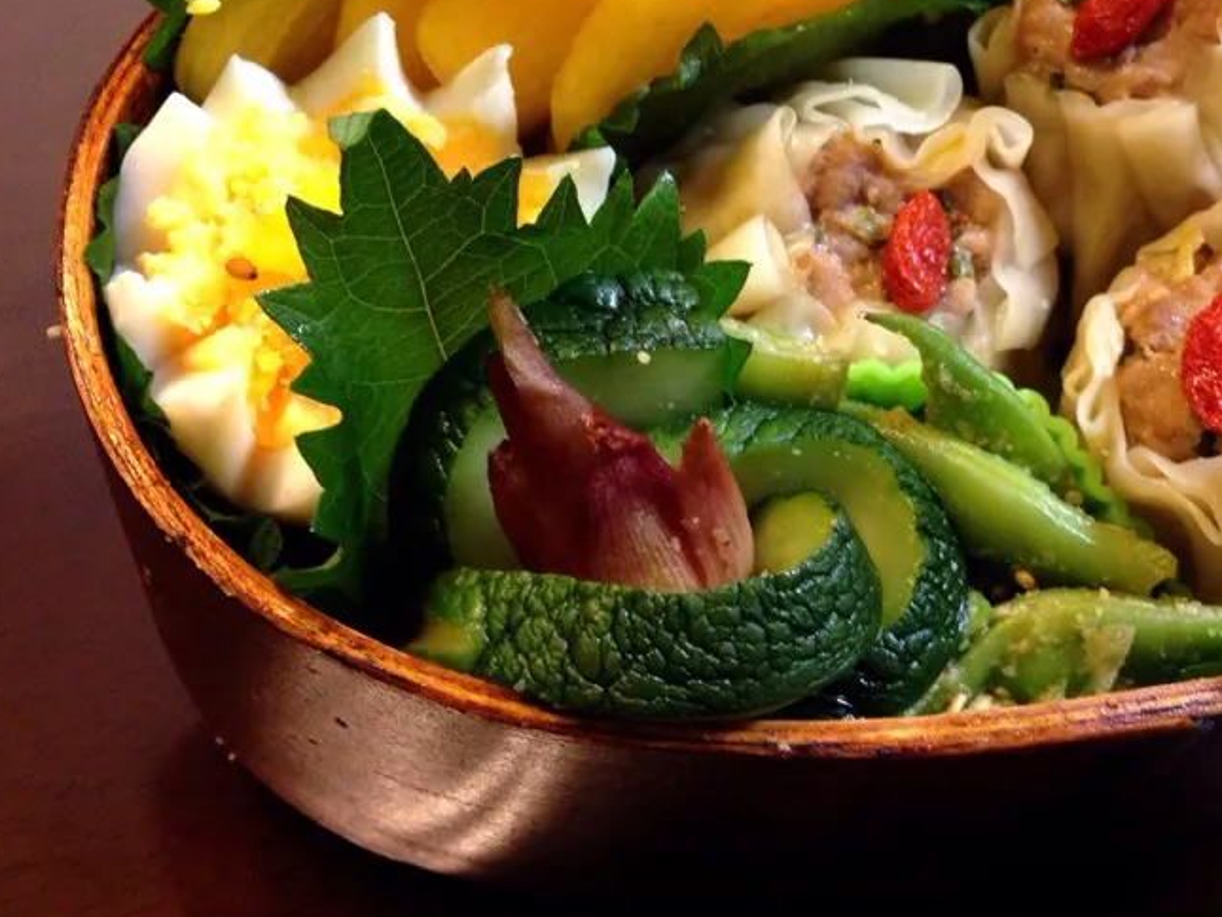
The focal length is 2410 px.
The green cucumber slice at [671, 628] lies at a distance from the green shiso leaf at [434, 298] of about 40 mm.
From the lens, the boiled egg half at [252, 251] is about 230 mm away.
